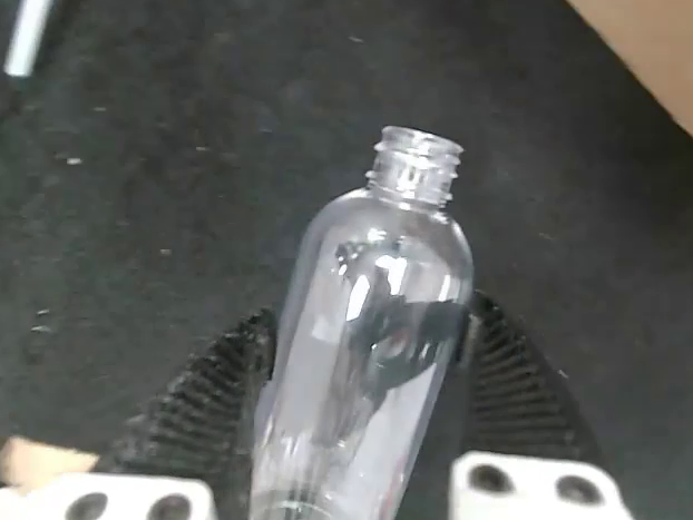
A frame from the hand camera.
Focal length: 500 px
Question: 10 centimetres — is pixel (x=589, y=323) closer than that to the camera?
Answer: no

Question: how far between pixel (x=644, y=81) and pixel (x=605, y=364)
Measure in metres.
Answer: 0.089

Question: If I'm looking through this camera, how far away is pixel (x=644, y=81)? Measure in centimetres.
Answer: 13.4

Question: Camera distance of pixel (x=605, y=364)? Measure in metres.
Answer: 0.170

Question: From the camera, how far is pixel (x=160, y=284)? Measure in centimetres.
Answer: 14.5

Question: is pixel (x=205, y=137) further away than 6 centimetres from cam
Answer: yes

